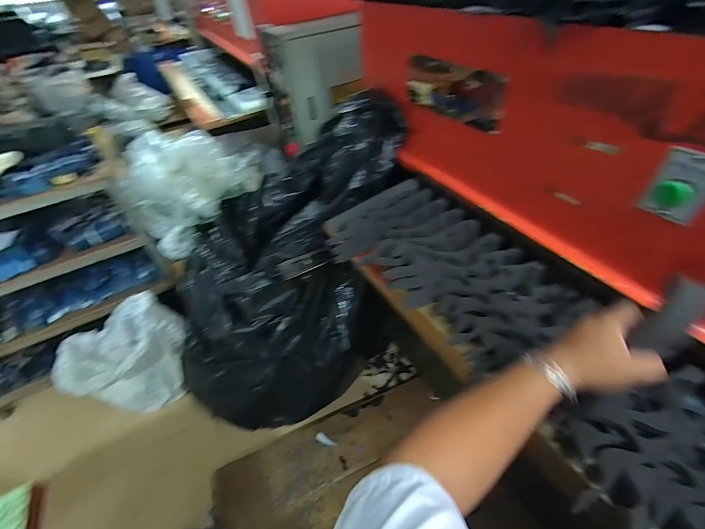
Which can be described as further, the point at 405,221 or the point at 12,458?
the point at 12,458

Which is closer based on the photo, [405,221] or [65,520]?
[405,221]

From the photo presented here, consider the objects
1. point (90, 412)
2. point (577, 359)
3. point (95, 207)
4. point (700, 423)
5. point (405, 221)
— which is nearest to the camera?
point (577, 359)

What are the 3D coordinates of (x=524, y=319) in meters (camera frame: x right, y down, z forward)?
(0.297, 0.095, 0.562)

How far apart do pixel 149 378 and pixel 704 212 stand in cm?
195.1

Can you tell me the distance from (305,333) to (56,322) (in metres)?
1.320

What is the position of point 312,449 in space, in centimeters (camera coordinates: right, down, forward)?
(-16.9, 78.4, 138.1)

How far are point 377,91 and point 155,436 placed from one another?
1.669 m

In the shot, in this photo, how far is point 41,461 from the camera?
163.6cm

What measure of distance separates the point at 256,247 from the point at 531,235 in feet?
3.050

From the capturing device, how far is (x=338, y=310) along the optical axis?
1.160 meters

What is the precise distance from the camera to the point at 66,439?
1.738 meters

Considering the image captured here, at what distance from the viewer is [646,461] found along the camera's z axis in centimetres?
39.3

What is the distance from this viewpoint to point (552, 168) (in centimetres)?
56.7

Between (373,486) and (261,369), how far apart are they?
3.454 feet

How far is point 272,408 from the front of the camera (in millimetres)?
1383

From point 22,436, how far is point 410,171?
2.245 metres

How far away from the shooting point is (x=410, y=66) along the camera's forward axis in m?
0.785

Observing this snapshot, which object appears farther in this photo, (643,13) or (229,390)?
(229,390)

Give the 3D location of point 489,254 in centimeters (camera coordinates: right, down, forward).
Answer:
(29.0, -2.1, 68.7)

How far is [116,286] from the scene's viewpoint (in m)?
1.597

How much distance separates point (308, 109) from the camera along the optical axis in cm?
125.8

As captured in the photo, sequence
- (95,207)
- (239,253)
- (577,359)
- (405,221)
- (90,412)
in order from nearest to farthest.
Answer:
(577,359), (405,221), (239,253), (95,207), (90,412)
